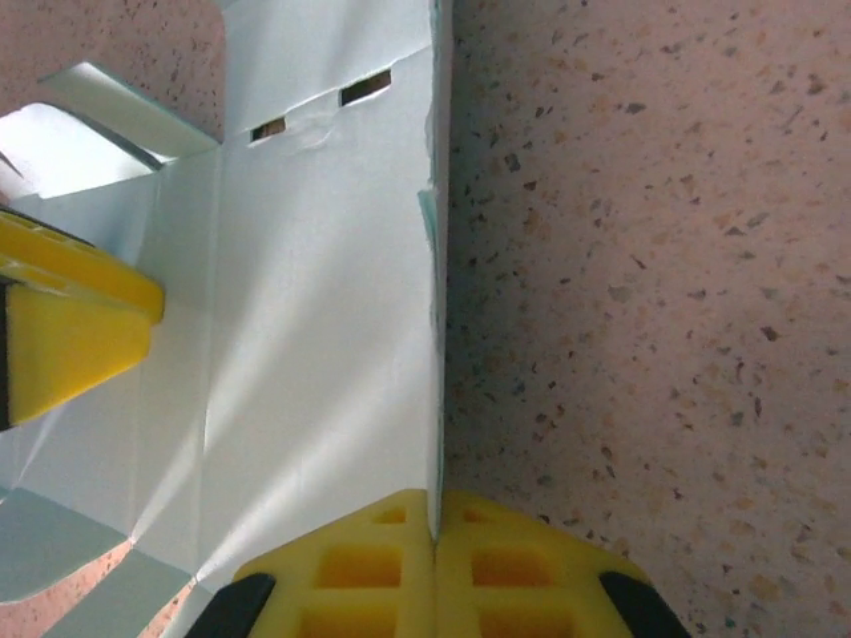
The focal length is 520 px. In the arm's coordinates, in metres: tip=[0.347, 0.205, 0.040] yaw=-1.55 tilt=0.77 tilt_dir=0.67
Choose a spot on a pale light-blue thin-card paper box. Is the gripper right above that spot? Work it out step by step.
Pale light-blue thin-card paper box: pixel (321, 294)
Where the gripper would land: (501, 489)
Error right in the image: about -0.051 m
Error up in the image: about 0.050 m
Image right, in the arm's axes = (cos(yaw), sin(yaw)) = (cos(-1.55), sin(-1.55)) = (0.021, -1.000)
Image up, in the arm's axes = (-sin(yaw), cos(yaw)) = (1.000, 0.021)
Move = error right * image right + error up * image up = -0.051 * (0.021, -1.000) + 0.050 * (1.000, 0.021) = (0.049, 0.052) m
New position = tip + move = (0.347, 0.205) + (0.049, 0.052) = (0.396, 0.257) m
Distance to move = sqrt(0.049^2 + 0.052^2) = 0.071 m
Lined up (within 0.02 m)? 0.071 >= 0.02, so no
